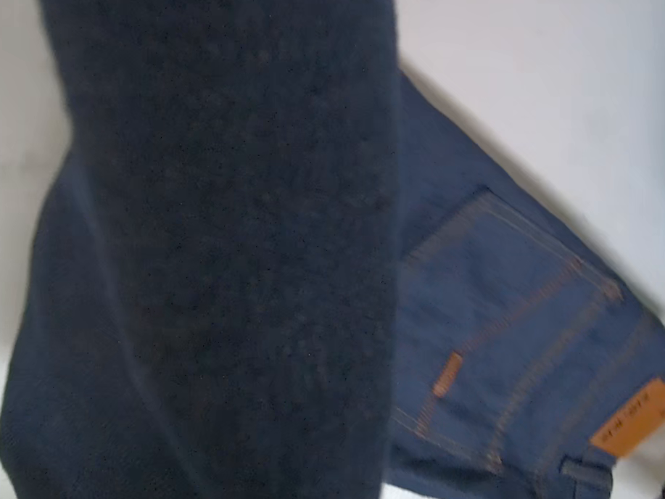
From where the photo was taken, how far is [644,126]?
0.377m

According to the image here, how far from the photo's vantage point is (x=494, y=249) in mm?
324

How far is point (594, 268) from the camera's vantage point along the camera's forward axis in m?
0.348

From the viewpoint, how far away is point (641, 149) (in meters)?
0.379

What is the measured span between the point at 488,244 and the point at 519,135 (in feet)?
0.248

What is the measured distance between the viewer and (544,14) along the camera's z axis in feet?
1.085

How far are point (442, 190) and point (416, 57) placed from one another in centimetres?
7.7

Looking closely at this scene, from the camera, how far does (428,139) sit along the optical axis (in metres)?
0.296

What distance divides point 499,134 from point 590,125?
8.0cm

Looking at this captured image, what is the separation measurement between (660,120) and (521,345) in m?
0.198

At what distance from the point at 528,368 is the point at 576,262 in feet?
0.260

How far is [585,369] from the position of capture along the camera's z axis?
36.6 centimetres

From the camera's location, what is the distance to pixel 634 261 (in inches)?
15.49

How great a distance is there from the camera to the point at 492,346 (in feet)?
1.125

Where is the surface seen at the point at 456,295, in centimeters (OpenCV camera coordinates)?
(8.2, 2.9, 32.4)

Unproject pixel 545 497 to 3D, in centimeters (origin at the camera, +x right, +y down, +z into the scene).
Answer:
(17.1, 18.7, 38.4)

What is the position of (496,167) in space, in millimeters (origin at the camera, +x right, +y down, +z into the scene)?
(104, -48, 314)

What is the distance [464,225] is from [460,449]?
0.512ft
